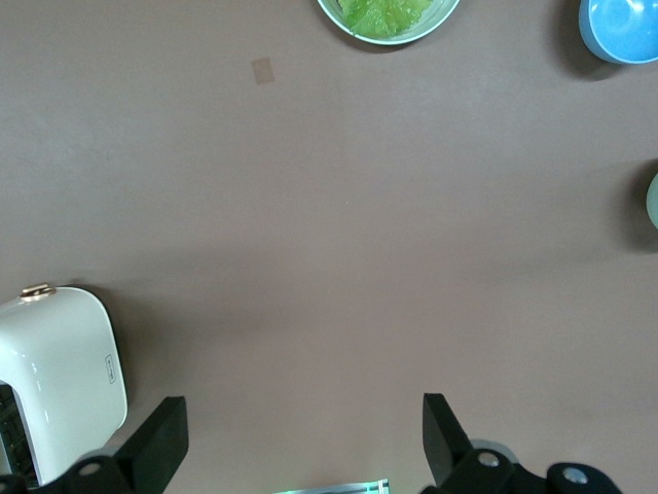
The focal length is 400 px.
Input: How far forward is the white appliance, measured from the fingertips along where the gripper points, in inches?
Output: 11.4
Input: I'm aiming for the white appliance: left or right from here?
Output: left
